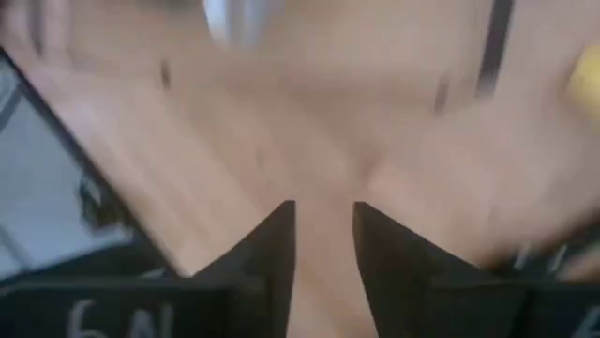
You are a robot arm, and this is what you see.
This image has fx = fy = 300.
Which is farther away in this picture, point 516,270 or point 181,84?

point 181,84

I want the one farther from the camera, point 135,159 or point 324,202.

point 135,159

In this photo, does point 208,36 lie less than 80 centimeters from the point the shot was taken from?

yes

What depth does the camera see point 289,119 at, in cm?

roughly 42.3 centimeters

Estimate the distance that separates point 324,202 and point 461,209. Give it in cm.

roughly 17.5 centimeters

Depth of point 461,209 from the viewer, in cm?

roughly 37.5 centimeters

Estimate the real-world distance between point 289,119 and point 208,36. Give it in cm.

roughly 17.5 centimeters

